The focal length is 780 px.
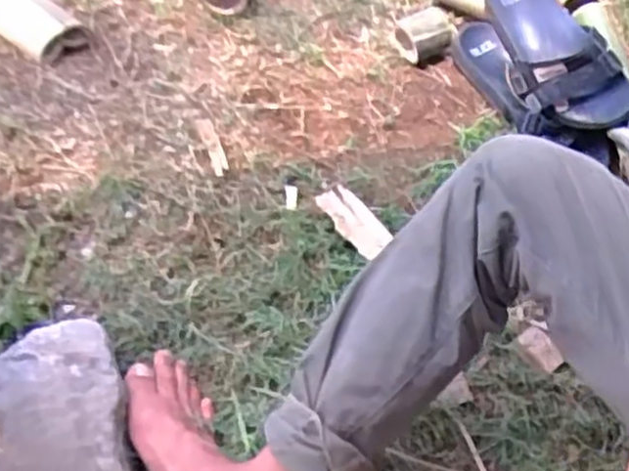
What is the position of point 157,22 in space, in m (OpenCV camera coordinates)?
(-0.224, -0.310, 1.170)

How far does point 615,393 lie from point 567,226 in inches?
5.28

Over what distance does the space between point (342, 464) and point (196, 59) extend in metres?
0.636

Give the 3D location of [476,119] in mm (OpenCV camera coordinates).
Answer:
(208, -149, 978)

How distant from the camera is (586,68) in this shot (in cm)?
92.9

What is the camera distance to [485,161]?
642 mm

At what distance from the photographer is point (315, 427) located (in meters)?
0.680

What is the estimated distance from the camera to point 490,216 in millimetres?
622

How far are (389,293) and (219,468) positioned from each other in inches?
8.92

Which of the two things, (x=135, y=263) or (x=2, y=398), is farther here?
(x=135, y=263)

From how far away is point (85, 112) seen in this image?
1.044 metres

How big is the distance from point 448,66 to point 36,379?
62.1 cm

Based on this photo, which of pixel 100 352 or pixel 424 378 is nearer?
pixel 424 378

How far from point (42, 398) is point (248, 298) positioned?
0.218 metres

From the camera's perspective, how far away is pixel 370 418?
0.675m

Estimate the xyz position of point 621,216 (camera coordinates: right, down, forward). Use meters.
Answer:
(0.253, -0.015, 0.612)

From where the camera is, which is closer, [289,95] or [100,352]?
[100,352]

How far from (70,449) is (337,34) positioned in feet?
2.111

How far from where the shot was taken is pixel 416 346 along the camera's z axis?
656mm

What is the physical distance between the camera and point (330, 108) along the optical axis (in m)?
1.015

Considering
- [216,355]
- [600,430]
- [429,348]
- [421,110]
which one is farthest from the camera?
[421,110]

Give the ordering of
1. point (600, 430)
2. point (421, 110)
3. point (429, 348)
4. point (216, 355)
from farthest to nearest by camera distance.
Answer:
point (421, 110)
point (216, 355)
point (600, 430)
point (429, 348)

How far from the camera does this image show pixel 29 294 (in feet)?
2.973
